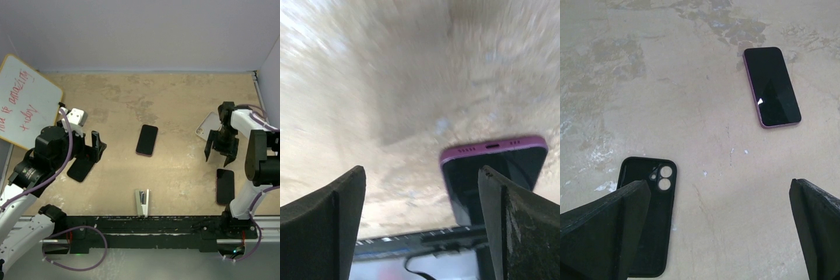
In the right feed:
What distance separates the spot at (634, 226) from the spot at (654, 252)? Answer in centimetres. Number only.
23

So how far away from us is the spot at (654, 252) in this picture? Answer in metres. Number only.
0.33

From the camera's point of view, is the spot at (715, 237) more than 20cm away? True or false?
true

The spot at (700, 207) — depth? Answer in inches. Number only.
14

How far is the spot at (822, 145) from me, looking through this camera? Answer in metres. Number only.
0.39

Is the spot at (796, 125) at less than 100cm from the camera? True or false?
true

